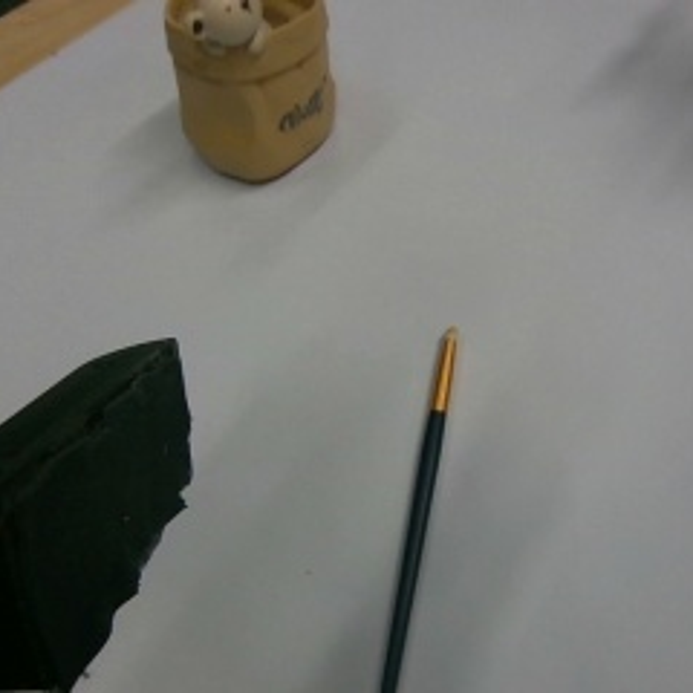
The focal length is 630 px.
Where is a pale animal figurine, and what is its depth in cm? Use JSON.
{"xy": [229, 30], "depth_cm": 26.0}
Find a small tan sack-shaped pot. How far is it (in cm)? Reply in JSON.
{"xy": [255, 88], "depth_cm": 29.0}
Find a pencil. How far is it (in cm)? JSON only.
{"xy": [443, 388], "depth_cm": 26.4}
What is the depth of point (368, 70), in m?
0.391
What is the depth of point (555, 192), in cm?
33.7
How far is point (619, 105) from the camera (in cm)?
38.0
